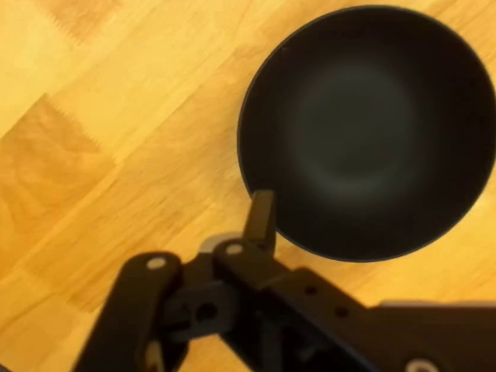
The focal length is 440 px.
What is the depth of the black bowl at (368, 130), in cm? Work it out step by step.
Physical span ≈ 18.6 cm
Opposite edges: (294, 33), (445, 231)
Span in pixels = √((445 − 294)² + (231 − 33)²) = 249 px
Depth = focal length × physical span / span in pixels = 440 × 18.6 / 249 = 32.9 cm
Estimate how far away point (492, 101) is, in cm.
31.0
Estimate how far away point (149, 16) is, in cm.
32.9
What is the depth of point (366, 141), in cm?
36.3
